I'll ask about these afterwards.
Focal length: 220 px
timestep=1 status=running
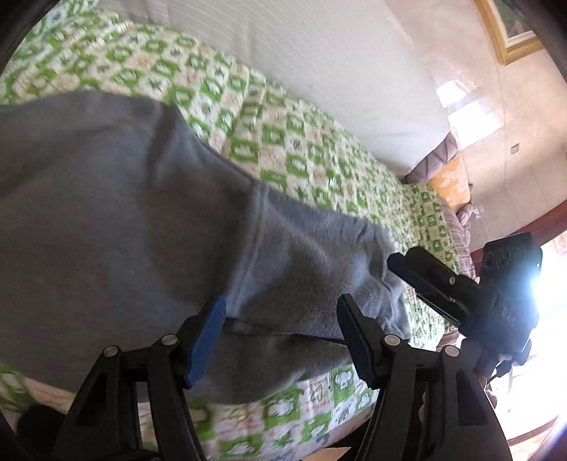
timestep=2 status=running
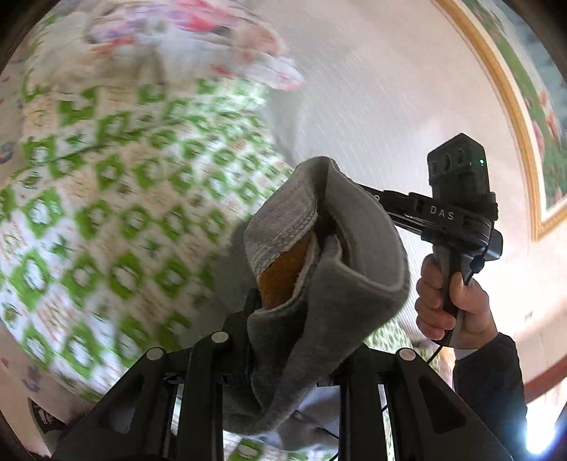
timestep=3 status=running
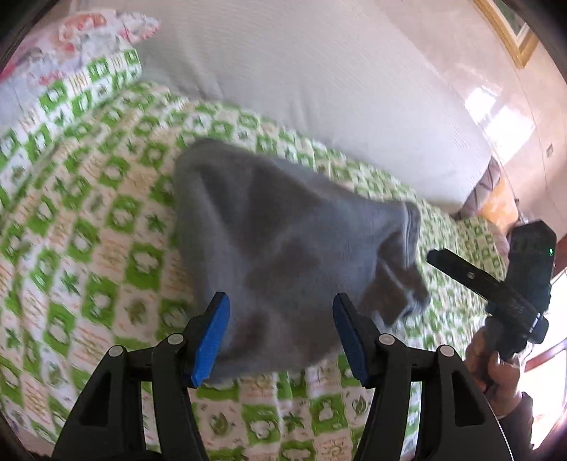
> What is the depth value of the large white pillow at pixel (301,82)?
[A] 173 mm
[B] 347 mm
B
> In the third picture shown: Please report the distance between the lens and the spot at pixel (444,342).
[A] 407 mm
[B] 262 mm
B
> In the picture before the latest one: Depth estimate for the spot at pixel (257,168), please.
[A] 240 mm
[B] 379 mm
B
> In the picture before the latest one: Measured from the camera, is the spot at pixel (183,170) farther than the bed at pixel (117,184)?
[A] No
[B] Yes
B
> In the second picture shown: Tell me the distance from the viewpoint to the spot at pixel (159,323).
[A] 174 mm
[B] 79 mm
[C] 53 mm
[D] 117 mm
A
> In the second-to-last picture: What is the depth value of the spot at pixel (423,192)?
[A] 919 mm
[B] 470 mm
B
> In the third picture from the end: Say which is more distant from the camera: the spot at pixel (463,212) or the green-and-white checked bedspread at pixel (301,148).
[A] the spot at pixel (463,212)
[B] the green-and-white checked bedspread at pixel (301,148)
A
